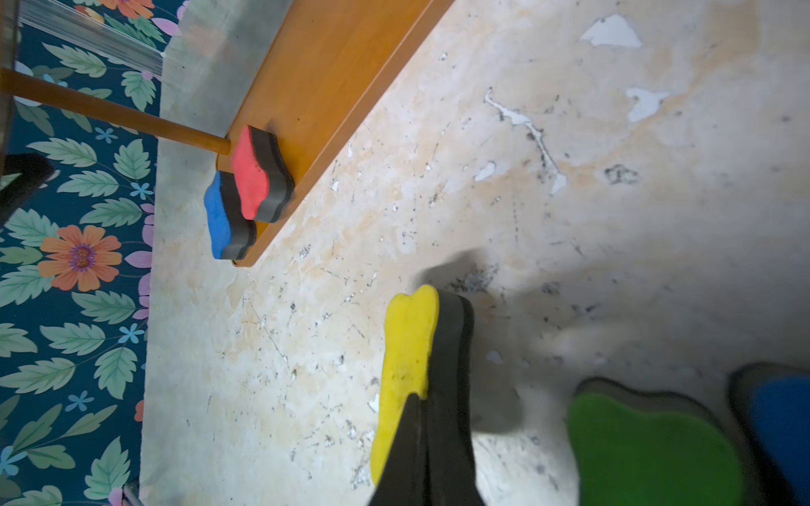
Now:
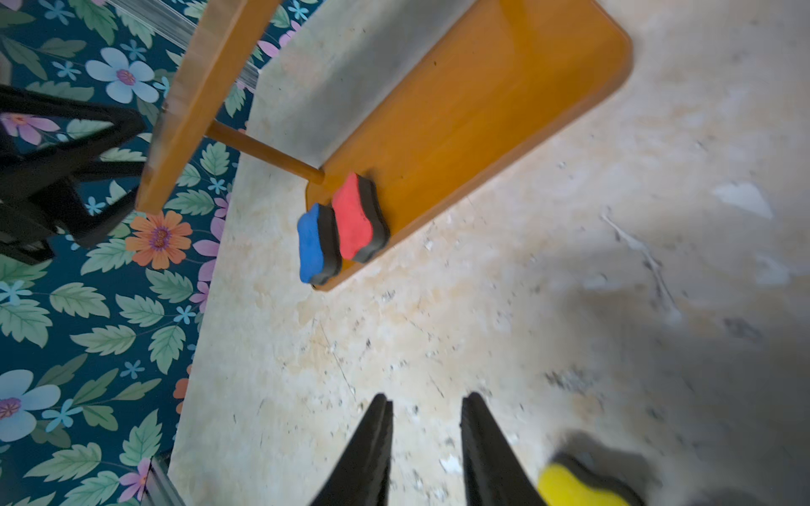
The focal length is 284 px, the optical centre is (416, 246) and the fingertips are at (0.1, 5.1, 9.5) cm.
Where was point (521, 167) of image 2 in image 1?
[408, 72]
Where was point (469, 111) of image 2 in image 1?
[350, 25]
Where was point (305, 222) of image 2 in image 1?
[210, 194]
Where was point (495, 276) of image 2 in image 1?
[396, 197]
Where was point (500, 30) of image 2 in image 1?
out of view
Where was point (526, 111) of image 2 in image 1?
[402, 6]
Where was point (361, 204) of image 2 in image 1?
[255, 155]
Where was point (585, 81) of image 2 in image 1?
out of view
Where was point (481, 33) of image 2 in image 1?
out of view
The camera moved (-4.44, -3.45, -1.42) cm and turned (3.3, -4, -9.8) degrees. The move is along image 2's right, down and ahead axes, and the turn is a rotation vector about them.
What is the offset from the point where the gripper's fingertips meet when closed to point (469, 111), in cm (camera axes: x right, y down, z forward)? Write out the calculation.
Match in image 1: (350, 25)
Lens distortion: small
Without the rotation = (350, 25) rotated by (-3.3, 4, 9.8) degrees = (408, 46)
Parallax in y = 46 − 111 = -65 px
Pixels from centre = 46 − 246 = -200 px
Depth = (focal length × move down − pixels from centre × move ahead) ÷ parallax = (284 × (-3.45) − (-200) × (-1.42)) ÷ (-65) = (-979.8 − 284) ÷ (-65) = -1263.8 ÷ (-65) = 19.4 cm
Right of the camera ≈ 3.6 cm
Down from the camera ≈ -8.6 cm
Offset = (right, down, depth) − fingertips = (3.6, -8.6, 19.4) − (0.1, 5.1, 9.5) = (3.5, -13.7, 9.9) cm
Between the fingers? no
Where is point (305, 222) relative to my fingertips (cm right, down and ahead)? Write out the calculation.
Match in image 1: (210, 194)
Lens distortion: small
Without the rotation = (210, 194) rotated by (-3.3, 4, 9.8) degrees = (251, 182)
Parallax in x = 251 − 305 = -54 px
Pixels from centre = 251 − 416 = -165 px
Depth = (focal length × move right − pixels from centre × move ahead) ÷ parallax = (284 × (-4.44) − (-165) × (-1.42)) ÷ (-54) = (-1260.96 − 234.3) ÷ (-54) = -1495.26 ÷ (-54) = 27.7 cm
Right of the camera ≈ -10.9 cm
Down from the camera ≈ -2.2 cm
Offset = (right, down, depth) − fingertips = (-10.9, -2.2, 27.7) − (0.1, 5.1, 9.5) = (-11.0, -7.3, 18.2) cm
Between the fingers? no
